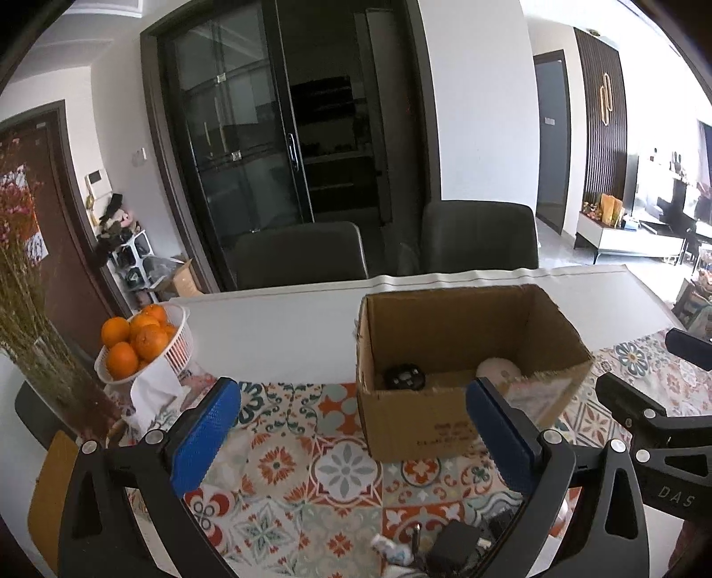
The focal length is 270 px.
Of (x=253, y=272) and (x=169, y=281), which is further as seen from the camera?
(x=169, y=281)

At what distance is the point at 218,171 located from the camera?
134.5 centimetres

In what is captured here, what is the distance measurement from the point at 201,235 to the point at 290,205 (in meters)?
0.659

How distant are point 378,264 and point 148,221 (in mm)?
1756

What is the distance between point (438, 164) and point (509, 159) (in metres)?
0.410

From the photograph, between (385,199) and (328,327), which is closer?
(328,327)

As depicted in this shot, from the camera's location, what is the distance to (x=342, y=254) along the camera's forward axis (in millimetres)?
671

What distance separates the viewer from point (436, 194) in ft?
4.202

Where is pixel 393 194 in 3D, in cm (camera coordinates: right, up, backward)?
(23.8, 63.9, -152.2)

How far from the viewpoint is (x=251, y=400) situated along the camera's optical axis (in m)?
0.400

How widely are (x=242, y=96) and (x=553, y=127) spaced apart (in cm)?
361.3

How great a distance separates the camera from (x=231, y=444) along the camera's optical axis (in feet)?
1.093

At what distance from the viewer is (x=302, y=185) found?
1386 millimetres

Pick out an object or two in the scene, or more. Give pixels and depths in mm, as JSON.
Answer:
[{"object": "bench", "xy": [285, 329], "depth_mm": 536}]

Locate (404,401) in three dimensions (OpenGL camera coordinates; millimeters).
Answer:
(42, -80, -207)

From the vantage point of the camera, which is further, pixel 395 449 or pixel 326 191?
pixel 326 191

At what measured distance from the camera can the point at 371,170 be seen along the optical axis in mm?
2934

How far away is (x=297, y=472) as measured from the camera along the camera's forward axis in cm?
29.3
